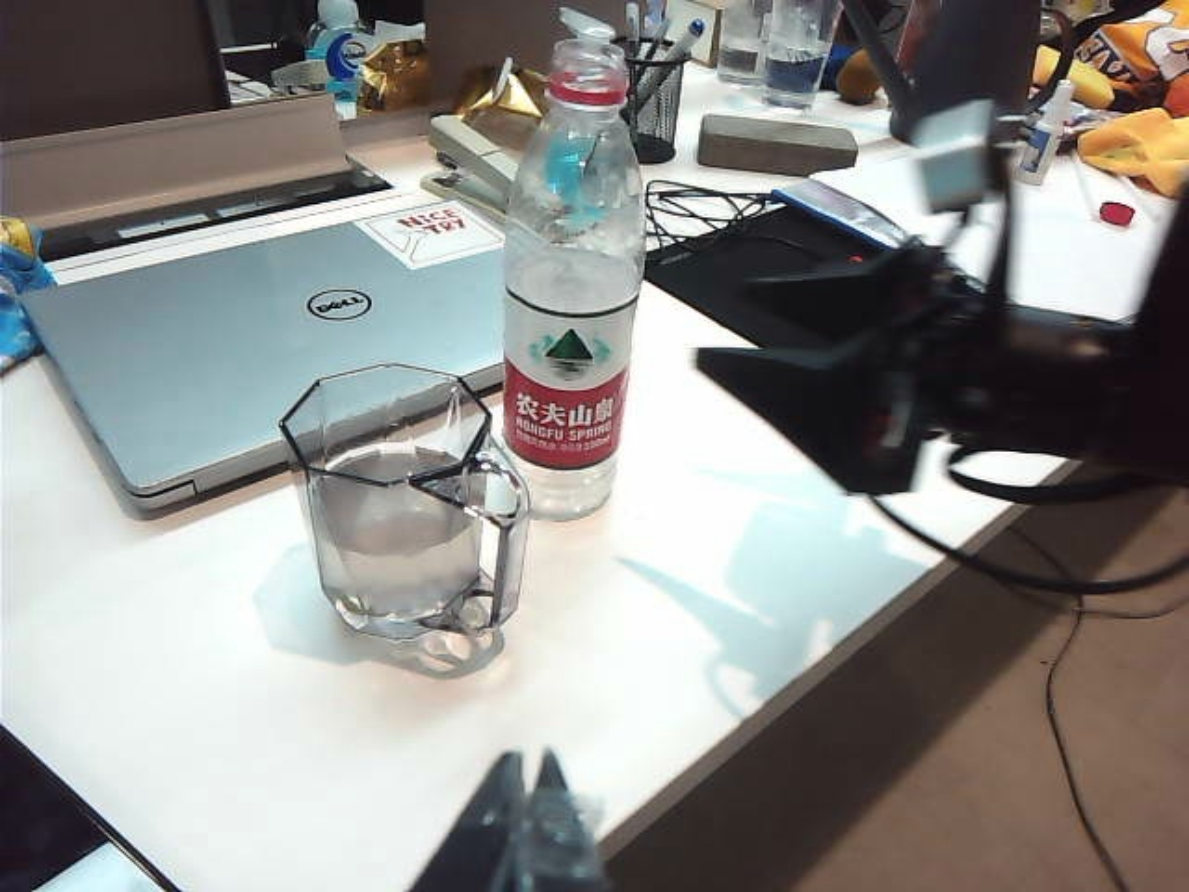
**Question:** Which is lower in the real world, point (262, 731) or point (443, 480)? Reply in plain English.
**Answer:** It's point (262, 731).

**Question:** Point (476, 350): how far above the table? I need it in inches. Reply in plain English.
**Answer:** Its height is 0.8 in.

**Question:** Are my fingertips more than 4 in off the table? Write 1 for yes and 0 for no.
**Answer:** 1.

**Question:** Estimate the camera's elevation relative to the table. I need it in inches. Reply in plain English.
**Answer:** The camera is at 12.3 in.

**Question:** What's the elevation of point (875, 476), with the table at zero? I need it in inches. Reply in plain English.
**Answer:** It's 4.7 in up.

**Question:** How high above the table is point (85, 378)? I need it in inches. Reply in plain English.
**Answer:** Its height is 0.9 in.

